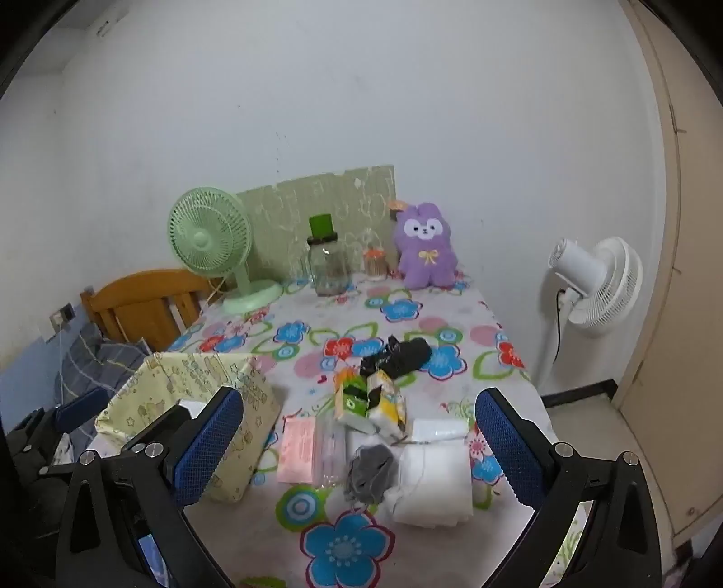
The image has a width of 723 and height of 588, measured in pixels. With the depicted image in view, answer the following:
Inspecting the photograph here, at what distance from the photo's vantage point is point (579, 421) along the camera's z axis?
894mm

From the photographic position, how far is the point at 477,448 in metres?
0.258

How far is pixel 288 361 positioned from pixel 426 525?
339 mm

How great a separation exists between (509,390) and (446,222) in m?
0.451

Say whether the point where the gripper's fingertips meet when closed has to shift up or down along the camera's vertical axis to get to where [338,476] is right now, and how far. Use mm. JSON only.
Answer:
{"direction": "down", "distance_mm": 134}

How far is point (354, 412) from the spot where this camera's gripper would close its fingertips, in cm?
17.3

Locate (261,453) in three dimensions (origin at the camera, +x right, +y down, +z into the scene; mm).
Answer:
(-118, 174, 291)

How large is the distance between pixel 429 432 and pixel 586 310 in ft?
1.934

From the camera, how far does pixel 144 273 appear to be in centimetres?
79.9

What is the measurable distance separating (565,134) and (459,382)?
0.776 metres

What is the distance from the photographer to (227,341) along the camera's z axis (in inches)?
21.33

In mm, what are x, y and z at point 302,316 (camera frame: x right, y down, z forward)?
(-123, 14, 593)

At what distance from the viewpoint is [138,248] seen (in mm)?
786

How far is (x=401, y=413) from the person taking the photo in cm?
29.2

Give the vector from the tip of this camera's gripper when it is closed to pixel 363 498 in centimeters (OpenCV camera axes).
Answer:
(0.2, 13.4, 8.2)

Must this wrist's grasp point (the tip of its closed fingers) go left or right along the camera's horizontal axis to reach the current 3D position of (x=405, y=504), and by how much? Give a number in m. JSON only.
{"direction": "right", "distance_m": 0.039}

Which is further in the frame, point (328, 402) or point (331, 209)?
point (331, 209)

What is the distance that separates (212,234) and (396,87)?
1.876 ft

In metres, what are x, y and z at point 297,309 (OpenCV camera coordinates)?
(-0.141, -0.001, 0.627)

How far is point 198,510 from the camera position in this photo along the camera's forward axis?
213 mm

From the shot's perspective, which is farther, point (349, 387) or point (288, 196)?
point (288, 196)

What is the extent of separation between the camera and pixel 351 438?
30.3 centimetres

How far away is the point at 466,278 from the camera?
64.2cm

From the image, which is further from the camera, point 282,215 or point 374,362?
point 282,215

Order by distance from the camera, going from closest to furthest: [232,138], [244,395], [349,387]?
[244,395] → [349,387] → [232,138]

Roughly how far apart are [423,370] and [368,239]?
1.481ft

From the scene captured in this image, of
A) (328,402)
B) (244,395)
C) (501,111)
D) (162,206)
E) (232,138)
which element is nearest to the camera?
(244,395)
